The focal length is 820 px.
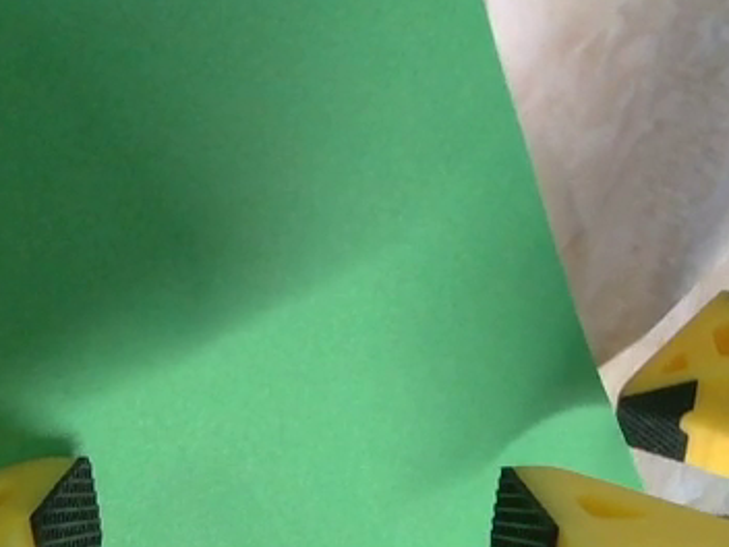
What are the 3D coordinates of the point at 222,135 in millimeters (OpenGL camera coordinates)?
(-16, 15, -90)

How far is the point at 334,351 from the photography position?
119 mm

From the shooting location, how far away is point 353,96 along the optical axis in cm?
10.3

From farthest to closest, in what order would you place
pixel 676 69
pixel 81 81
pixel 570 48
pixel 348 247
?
pixel 676 69 → pixel 570 48 → pixel 348 247 → pixel 81 81

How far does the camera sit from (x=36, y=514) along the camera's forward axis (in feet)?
0.25

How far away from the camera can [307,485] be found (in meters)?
0.12

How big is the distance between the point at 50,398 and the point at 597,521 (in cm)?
5.6

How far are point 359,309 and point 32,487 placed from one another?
53 millimetres

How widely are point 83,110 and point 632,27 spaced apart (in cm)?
11.2

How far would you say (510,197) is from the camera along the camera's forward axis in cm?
13.9

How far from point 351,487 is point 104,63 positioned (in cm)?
8.3

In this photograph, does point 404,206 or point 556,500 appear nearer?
point 556,500

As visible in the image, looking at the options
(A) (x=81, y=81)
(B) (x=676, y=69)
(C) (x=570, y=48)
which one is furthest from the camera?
(B) (x=676, y=69)

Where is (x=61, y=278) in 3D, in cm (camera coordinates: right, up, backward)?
(-3.1, -0.1, -8.1)

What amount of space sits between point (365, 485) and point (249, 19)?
8.1cm

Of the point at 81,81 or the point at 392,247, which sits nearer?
the point at 81,81

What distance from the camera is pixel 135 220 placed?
86 millimetres

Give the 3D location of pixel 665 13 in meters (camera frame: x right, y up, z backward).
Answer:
(0.058, 0.051, -0.160)

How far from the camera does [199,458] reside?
0.349 ft

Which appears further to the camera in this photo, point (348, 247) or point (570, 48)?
point (570, 48)

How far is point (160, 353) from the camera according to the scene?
95 mm

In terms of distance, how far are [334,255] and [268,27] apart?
0.03 metres

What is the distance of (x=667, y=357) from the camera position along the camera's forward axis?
0.19m
